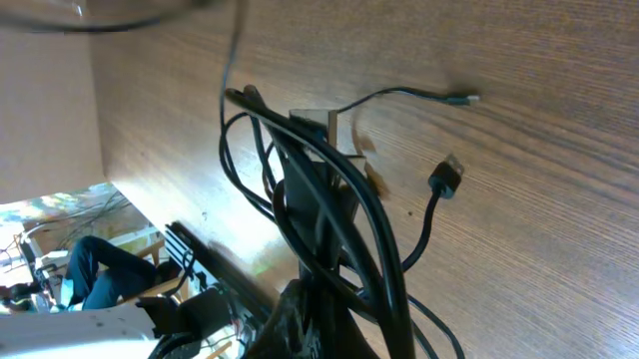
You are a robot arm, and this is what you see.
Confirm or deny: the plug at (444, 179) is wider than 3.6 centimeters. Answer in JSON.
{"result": false}
